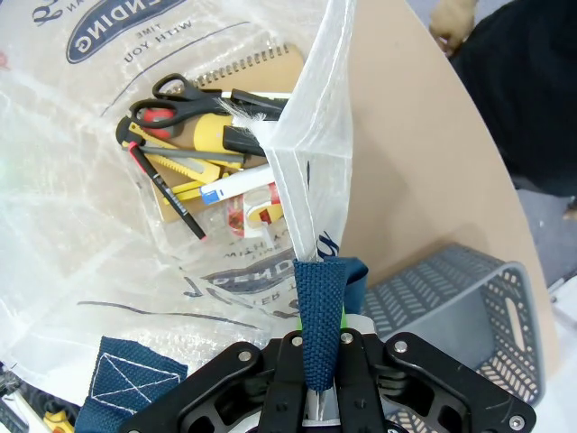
> Of pixel (467, 255) and pixel (548, 253), which sits deeper in the scene? Answer in a sentence.
Pixel (548, 253) sits farther back.
> I'm wondering how far pixel (467, 255) is from pixel (353, 195). Tell me briefly.
Best guess: 140 millimeters.
> What depth does the camera see pixel (395, 367) at? Tell me briefly.
Maybe 91 millimeters.
> Compared with pixel (400, 233), is pixel (374, 407) farther from the camera? Answer yes or no.
No
